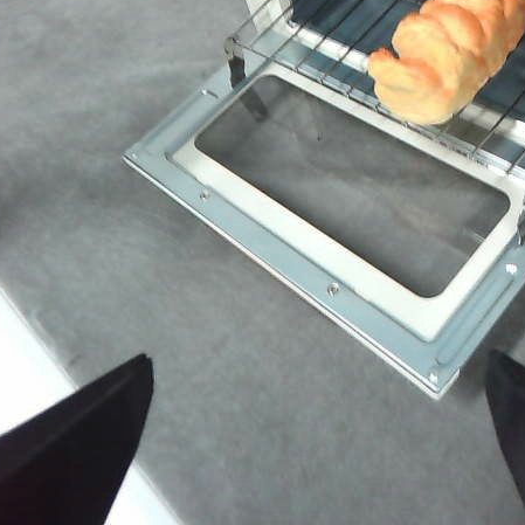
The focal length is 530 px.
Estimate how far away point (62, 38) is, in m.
0.581
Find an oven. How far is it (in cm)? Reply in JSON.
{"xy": [407, 227], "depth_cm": 37.8}
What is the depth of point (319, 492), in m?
0.302
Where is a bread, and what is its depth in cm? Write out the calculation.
Position in the image: (451, 45)
Opposite edges: (422, 6), (494, 73)
Apparent size = sqrt((494 - 422)**2 + (73 - 6)**2) = 98 px
True size ~ 5.7 cm
Depth = focal length * true size / apparent size = 530 * 5.7 / 98 = 30.8 cm
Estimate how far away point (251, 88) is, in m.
0.481
